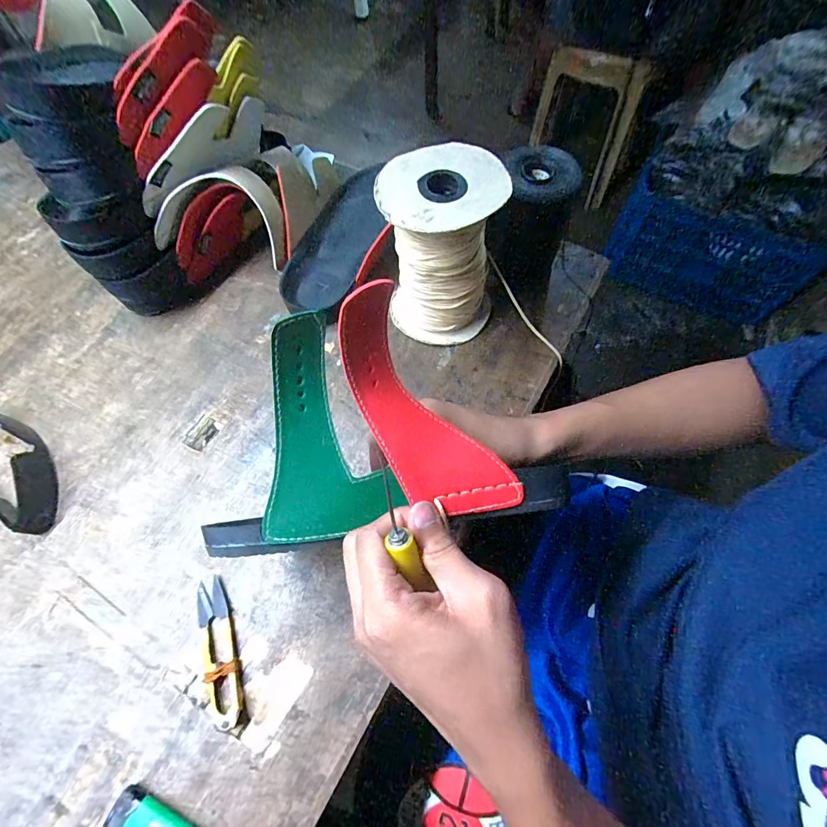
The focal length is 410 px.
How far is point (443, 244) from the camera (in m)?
0.33
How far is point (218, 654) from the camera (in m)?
0.29
